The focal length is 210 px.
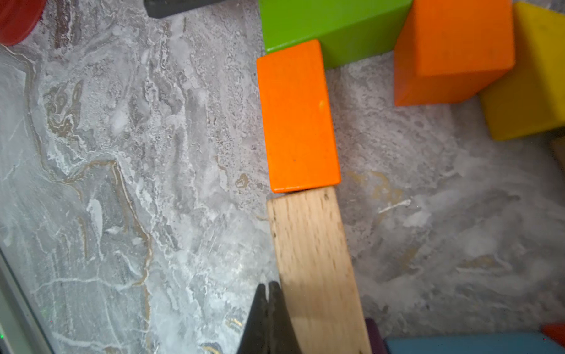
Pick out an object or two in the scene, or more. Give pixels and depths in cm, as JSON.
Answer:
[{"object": "tan block", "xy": [316, 272], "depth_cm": 8.2}]

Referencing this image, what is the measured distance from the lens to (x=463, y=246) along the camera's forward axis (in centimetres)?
9.6

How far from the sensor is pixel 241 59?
0.420ft

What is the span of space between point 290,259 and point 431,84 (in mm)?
85

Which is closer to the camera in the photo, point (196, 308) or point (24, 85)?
point (196, 308)

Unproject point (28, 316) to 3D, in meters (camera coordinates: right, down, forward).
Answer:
(-0.225, 0.115, 0.172)

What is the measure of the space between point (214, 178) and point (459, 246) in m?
0.125

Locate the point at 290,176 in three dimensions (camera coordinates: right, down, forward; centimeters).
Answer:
(0.3, 0.0, 8.7)

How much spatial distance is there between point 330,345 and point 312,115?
0.081 m

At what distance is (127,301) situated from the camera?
0.134 m

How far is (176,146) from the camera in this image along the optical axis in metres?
0.134

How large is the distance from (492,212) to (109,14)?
0.272m

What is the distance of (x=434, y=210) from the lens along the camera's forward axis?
0.329ft

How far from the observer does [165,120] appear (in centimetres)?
13.8

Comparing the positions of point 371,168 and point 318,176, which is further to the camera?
point 371,168

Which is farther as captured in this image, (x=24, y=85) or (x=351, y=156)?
(x=24, y=85)

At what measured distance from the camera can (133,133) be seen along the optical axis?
0.469 feet

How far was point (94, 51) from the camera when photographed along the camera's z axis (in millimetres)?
159
